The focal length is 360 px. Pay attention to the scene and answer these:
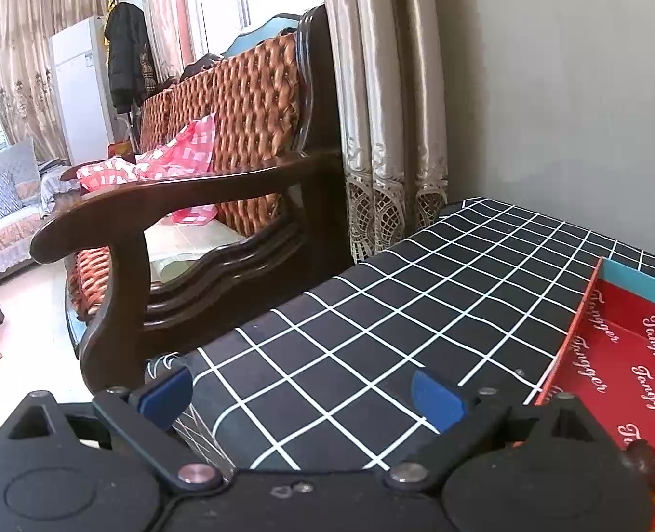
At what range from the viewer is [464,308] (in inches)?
12.19

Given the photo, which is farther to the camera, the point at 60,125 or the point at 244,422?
the point at 60,125

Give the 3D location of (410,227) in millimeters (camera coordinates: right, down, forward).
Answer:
(148, -69, 626)

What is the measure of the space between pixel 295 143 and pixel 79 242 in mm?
462

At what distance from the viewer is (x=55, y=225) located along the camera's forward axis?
0.394 metres

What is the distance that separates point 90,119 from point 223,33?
1.655 m

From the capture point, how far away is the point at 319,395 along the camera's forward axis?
0.236 metres

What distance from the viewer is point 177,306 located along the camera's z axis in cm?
60.0

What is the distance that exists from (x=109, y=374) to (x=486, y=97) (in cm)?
81.7

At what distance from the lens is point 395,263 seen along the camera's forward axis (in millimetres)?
393

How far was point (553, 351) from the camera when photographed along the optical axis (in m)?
0.243

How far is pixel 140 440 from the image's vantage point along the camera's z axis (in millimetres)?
63

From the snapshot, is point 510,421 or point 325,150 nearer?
point 510,421

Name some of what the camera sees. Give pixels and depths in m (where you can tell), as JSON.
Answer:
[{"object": "black checked tablecloth", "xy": [409, 296], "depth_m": 0.334}, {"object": "curtain", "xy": [385, 103], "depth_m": 0.528}, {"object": "dark wooden sofa armrest", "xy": [168, 200], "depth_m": 0.502}, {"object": "dark fruit", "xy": [646, 458]}, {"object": "red box", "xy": [641, 359]}]

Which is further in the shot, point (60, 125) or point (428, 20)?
point (60, 125)

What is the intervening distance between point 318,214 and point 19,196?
2.885 meters

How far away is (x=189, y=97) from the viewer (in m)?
1.152

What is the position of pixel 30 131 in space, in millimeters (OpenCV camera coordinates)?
(-2688, -1298, 2279)
